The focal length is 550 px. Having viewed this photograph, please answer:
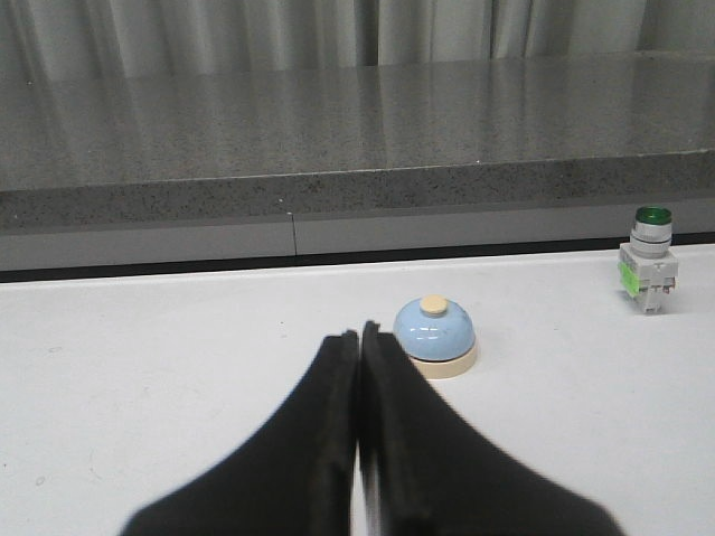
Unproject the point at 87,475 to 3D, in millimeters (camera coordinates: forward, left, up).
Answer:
(330, 158, -121)

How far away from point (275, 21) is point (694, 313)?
2.958 feet

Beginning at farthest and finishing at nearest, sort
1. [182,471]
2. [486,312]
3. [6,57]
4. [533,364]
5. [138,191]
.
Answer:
[6,57], [138,191], [486,312], [533,364], [182,471]

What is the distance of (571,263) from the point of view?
0.518 meters

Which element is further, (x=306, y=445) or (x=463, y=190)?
(x=463, y=190)

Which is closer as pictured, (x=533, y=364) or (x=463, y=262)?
(x=533, y=364)

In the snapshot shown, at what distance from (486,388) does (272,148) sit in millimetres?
337

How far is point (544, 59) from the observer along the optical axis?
3.304 feet

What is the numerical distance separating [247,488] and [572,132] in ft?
1.882

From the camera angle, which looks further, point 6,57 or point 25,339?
point 6,57

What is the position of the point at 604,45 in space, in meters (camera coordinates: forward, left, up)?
(1.108, -0.504, 0.454)

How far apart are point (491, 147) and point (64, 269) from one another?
0.437 meters

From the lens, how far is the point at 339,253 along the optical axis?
0.551 metres

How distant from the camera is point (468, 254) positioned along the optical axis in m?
0.550

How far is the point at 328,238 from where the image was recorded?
0.539 m

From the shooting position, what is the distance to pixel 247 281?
1.711 feet

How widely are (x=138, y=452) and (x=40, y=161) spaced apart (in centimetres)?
37.9

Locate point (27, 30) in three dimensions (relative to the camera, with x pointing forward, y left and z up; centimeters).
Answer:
(107.0, 65.1, 46.8)

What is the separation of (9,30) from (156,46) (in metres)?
0.287

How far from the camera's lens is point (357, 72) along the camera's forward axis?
39.52 inches

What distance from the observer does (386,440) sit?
80mm

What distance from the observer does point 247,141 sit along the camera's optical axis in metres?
0.604

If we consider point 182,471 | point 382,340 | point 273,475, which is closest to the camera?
point 273,475
